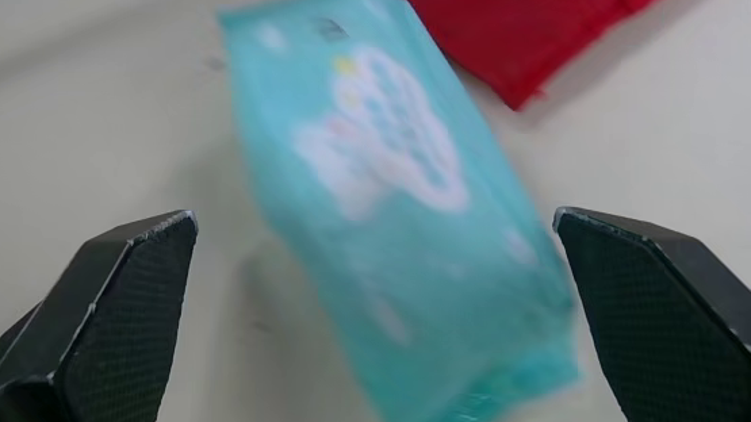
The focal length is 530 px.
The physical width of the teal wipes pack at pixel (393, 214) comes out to 4.7cm.
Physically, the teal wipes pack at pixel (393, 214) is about 9.7cm in length.
